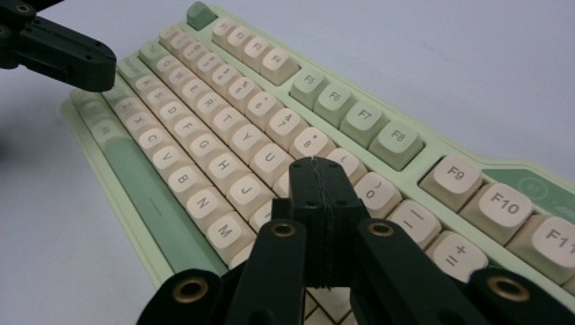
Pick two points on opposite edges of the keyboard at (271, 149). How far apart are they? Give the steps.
Physical size: about 24.6 cm
Endpoints: (75, 137), (533, 166)
Size in pixels = sqrt((533 - 75)^2 + (166 - 137)^2) = 459 px
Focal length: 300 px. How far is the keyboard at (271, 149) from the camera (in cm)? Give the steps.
Distance = focal length * physical size / size in pixels = 300 * 24.6 / 459 = 16.1 cm
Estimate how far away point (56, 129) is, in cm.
22.6
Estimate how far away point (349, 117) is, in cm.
14.1
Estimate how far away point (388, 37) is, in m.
0.226
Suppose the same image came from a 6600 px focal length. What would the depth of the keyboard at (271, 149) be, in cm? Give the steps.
Distance = focal length * physical size / size in pixels = 6600 * 24.6 / 459 = 353.7 cm
